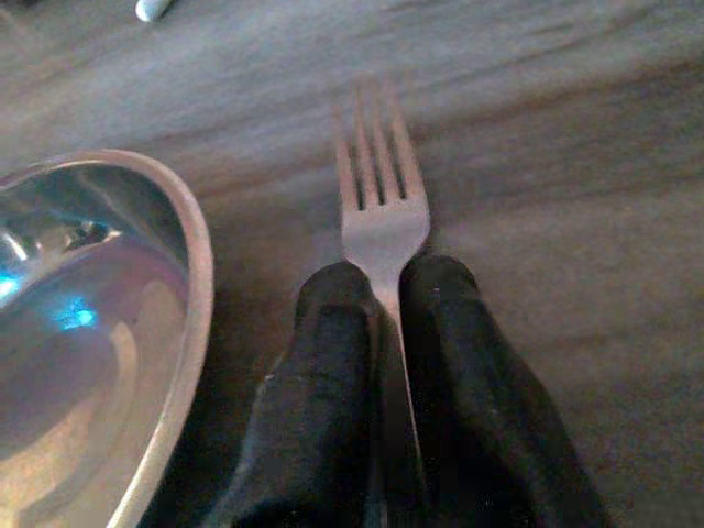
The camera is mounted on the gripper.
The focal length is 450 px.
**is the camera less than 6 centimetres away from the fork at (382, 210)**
No.

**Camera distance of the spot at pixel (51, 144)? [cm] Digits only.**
23.1

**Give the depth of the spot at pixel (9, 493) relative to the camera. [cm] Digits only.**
11.9

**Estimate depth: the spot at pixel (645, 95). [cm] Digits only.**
12.0

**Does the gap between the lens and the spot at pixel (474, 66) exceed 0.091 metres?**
Yes.

